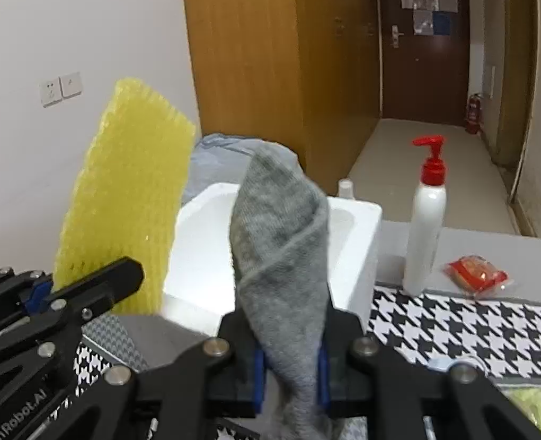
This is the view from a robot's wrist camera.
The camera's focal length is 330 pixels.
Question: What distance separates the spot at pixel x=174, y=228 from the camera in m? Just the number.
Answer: 0.17

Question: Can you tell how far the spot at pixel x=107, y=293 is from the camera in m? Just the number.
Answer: 0.13

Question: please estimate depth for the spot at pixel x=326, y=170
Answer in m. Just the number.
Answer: 1.85

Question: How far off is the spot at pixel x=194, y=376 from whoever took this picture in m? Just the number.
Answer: 0.07

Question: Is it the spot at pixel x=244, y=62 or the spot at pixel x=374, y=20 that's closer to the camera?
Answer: spot at pixel x=244, y=62

